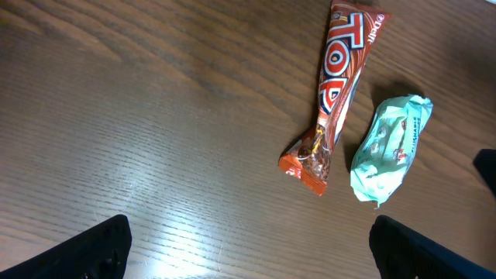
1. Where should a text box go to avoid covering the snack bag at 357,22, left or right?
left
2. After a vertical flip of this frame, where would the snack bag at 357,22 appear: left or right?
right
